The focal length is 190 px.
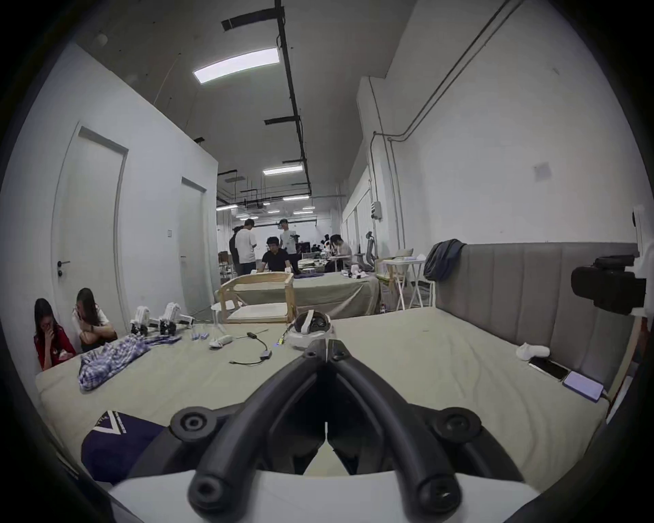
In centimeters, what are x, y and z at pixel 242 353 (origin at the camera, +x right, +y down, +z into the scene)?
(-35.4, 38.6, 70.6)

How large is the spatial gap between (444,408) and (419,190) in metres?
3.844

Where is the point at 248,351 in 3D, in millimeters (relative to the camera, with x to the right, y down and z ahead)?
(-338, 384, 731)

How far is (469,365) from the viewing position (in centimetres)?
45.1

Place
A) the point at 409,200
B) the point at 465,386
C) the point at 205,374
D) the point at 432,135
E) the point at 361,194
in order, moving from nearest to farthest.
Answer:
the point at 465,386 < the point at 205,374 < the point at 432,135 < the point at 409,200 < the point at 361,194

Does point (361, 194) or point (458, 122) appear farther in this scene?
point (361, 194)

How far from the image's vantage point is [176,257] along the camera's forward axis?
91.92 inches

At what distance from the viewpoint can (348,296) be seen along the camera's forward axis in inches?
85.15

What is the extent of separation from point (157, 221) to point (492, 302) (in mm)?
3342

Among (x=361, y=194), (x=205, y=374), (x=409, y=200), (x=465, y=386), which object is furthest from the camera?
(x=361, y=194)

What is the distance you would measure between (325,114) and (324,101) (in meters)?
0.528

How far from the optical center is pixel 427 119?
8.153 feet

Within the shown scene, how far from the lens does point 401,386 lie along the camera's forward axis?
1.464ft

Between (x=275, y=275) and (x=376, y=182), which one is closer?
(x=275, y=275)

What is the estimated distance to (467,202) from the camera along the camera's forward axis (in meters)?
2.110

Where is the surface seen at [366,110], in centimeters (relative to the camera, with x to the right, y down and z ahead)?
(98.4, -384.1, 384.8)

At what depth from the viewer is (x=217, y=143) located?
5218mm

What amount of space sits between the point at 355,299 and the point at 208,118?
6.307 metres

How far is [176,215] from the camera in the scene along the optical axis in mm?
2336

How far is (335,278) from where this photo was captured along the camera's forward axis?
8.546 ft

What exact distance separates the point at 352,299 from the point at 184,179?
326.4 centimetres

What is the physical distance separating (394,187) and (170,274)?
4.309 m

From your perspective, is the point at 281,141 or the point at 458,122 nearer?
the point at 458,122
